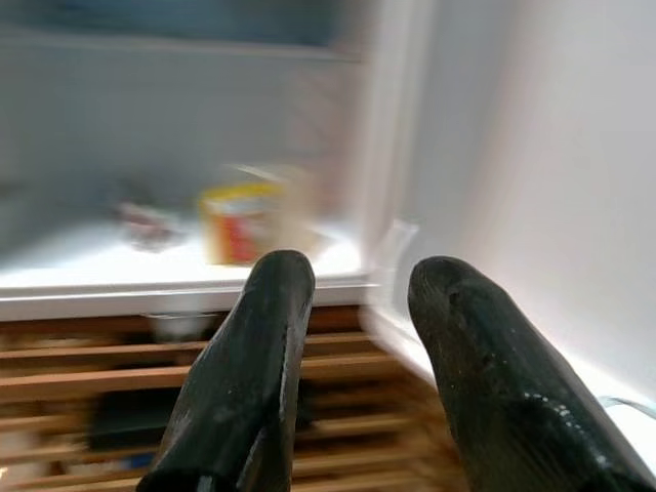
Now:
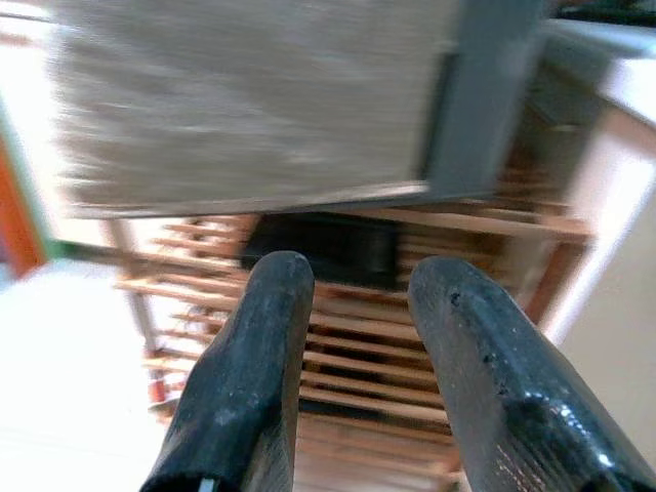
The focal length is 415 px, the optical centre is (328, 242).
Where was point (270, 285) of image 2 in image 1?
on the gripper
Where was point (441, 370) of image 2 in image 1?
on the gripper
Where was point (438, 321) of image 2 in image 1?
on the gripper
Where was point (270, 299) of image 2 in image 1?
on the gripper
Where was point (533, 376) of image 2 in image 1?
on the gripper
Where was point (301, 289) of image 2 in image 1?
on the gripper
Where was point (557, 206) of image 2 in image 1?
hidden
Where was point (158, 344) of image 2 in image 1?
out of view
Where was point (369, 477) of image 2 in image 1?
out of view
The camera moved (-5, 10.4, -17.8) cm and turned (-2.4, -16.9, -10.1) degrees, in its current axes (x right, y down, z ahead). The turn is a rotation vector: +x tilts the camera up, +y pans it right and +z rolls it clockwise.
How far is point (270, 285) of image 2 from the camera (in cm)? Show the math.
In image 1: it moves with the camera, so can't triangulate
Depth by eye ~ 7.8 cm
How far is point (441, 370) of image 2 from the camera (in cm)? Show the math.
In image 1: it moves with the camera, so can't triangulate
Depth by eye ~ 8.4 cm
